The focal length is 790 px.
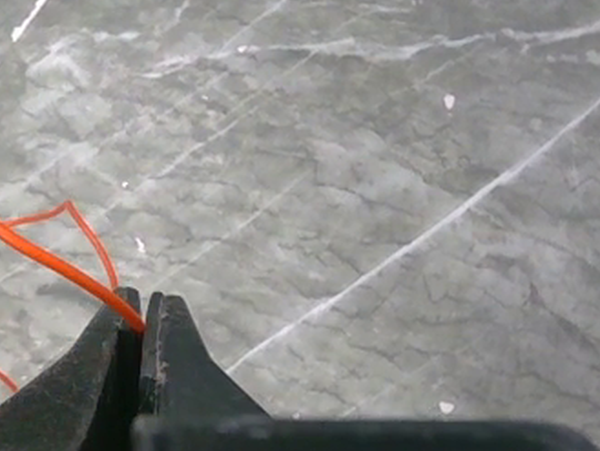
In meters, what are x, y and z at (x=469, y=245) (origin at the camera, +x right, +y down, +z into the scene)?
(0.056, 0.007, 0.281)

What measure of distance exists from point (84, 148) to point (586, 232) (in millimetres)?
180

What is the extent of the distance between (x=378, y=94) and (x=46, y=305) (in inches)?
5.67

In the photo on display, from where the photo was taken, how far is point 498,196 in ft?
0.941

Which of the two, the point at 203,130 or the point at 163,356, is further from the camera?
the point at 203,130

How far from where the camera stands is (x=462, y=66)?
0.301 meters

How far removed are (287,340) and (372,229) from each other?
4.9 centimetres

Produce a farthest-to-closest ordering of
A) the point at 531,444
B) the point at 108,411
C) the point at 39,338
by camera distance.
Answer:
1. the point at 39,338
2. the point at 108,411
3. the point at 531,444

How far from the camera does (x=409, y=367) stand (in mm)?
269

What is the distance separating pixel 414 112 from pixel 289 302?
84mm

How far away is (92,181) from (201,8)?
0.083 metres

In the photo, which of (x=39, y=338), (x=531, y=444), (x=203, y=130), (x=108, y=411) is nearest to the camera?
(x=531, y=444)

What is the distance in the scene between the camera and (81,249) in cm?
28.2

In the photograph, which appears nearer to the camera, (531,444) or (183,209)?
(531,444)

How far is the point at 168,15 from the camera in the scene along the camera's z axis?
12.21 inches

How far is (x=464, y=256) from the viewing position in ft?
0.919

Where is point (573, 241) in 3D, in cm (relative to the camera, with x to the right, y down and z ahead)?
(9.0, 0.5, 28.1)

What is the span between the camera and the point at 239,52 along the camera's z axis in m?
0.305

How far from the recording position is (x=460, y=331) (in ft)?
0.895

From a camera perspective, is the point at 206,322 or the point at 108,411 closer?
the point at 108,411

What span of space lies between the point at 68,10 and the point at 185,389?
0.840 feet

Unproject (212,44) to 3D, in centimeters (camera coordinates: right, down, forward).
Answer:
(-3.5, -7.0, 30.6)

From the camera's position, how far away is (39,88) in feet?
0.988
